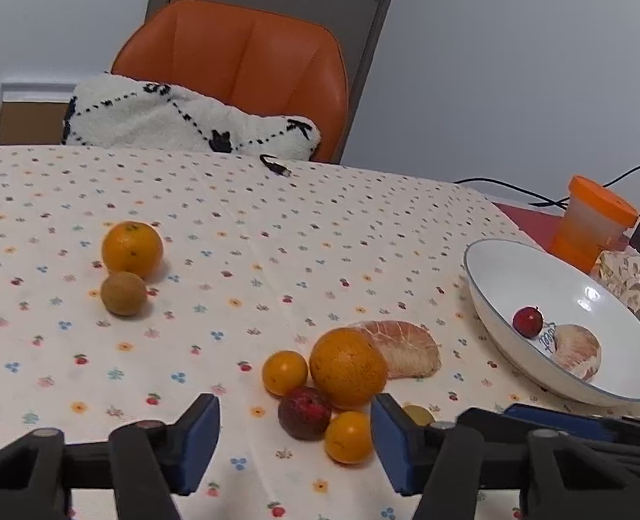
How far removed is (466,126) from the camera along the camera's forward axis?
1280 millimetres

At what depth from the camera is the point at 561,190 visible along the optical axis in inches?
39.47

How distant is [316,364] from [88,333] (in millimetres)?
119

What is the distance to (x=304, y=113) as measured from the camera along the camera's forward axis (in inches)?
33.36

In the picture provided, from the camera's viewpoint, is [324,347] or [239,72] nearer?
[324,347]

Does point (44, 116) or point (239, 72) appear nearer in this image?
point (239, 72)

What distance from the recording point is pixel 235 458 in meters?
0.19

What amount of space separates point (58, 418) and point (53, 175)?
0.846ft

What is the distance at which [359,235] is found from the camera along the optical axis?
1.342 ft

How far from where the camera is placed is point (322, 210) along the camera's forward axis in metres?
0.44

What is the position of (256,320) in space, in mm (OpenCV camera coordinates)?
(-37, 35, 273)

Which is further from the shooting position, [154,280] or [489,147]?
[489,147]

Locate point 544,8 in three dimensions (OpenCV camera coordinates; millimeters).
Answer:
(578, -652, 993)

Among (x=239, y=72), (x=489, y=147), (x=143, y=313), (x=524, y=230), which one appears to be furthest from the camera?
(x=489, y=147)

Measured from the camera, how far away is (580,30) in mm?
908

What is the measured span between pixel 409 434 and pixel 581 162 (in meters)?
1.05

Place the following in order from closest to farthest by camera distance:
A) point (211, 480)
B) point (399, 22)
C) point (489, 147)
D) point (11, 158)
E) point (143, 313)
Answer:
1. point (211, 480)
2. point (143, 313)
3. point (11, 158)
4. point (489, 147)
5. point (399, 22)

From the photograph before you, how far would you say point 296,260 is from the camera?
0.34 meters

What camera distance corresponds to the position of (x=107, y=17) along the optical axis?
4.145 ft

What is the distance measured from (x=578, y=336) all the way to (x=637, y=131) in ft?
2.46

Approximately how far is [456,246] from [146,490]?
421 millimetres

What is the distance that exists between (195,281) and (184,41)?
2.319 ft

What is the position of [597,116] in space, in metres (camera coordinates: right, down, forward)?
(0.623, -0.331, 0.899)
